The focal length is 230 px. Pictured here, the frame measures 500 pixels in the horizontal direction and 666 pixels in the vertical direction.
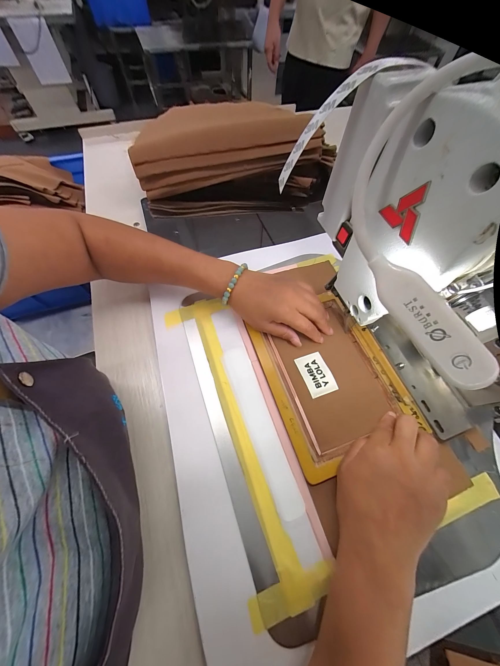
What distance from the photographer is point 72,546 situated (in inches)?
6.00

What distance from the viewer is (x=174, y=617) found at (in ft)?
0.735

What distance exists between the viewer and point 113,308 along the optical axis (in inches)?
14.69

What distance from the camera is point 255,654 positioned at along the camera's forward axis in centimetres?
20.5

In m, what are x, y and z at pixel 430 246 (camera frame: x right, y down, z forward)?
(0.122, -0.058, 0.156)

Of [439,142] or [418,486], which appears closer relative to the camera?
[439,142]

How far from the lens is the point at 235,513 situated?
25.4 cm

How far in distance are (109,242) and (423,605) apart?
527 millimetres

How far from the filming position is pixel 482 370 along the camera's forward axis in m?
0.147

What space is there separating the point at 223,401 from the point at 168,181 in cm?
42.7

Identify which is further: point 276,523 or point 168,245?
point 168,245

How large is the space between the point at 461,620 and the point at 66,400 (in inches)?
16.35

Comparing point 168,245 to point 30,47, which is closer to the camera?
point 168,245

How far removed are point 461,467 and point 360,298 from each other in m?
0.239

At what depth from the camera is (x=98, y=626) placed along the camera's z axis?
141mm

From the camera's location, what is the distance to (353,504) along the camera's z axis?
0.216 m

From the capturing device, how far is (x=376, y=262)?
0.165 metres

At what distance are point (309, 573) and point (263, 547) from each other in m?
0.049

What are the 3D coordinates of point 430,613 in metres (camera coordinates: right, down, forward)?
(0.173, 0.268, 0.221)

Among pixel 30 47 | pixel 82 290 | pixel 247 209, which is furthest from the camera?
pixel 30 47

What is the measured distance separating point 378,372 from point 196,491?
277 millimetres

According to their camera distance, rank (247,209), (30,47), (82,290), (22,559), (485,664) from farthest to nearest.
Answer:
(30,47), (82,290), (247,209), (485,664), (22,559)

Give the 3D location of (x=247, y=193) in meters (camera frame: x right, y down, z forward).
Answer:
(-0.005, -0.304, 0.503)
